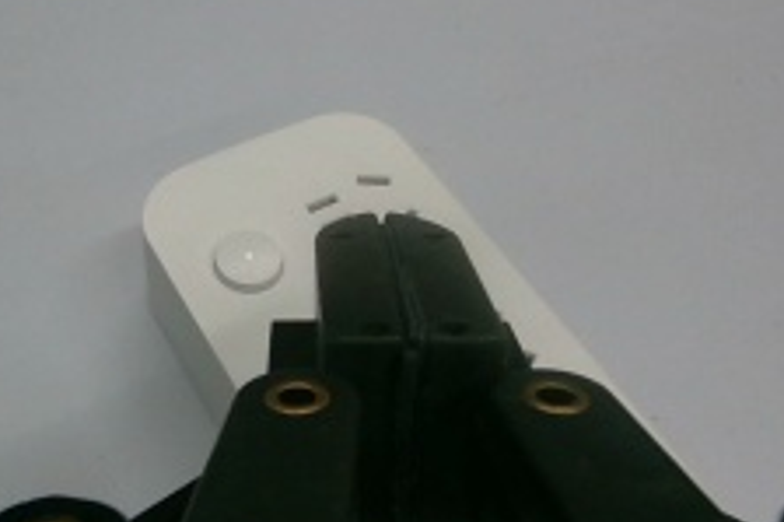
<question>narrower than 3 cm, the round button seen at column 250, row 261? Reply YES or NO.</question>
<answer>YES</answer>
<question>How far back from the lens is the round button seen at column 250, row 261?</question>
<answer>About 16.2 cm</answer>
